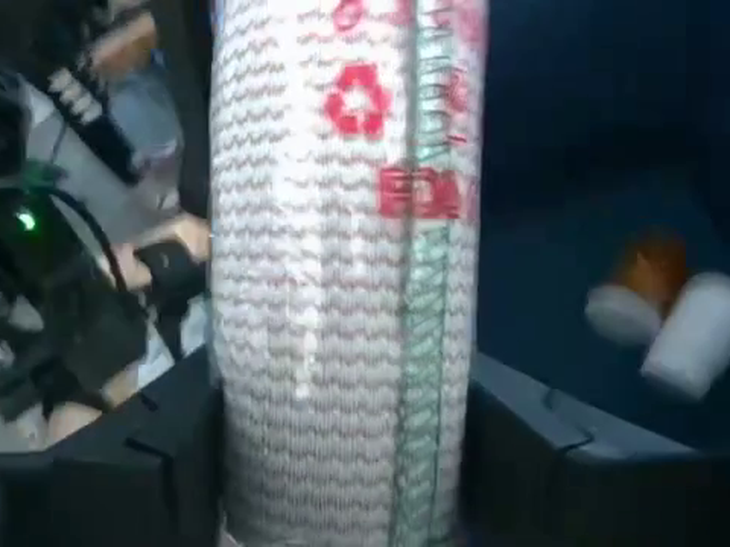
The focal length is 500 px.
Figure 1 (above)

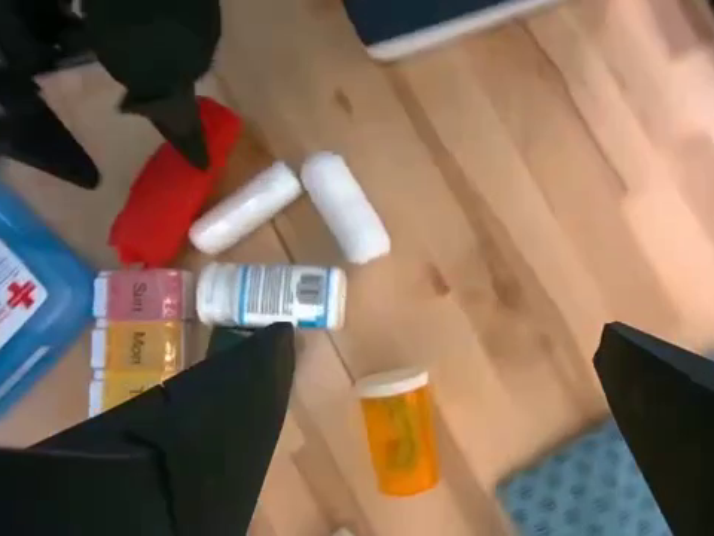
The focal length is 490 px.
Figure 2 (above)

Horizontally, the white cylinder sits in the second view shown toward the left.
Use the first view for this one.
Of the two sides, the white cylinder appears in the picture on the right.
